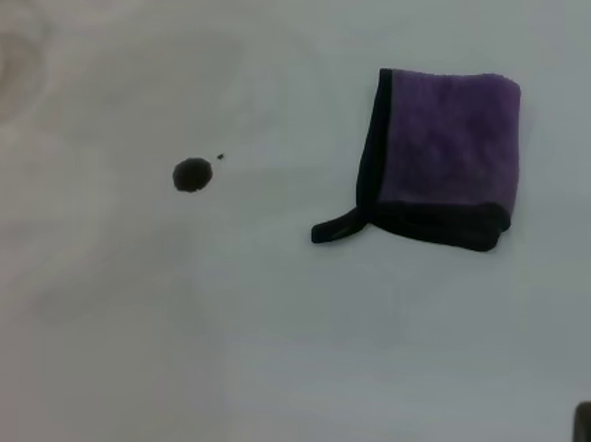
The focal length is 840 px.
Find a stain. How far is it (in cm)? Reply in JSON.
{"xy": [191, 174], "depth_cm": 57.4}
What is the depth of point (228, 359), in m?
0.506
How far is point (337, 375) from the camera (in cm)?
49.9
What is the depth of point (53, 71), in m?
0.623
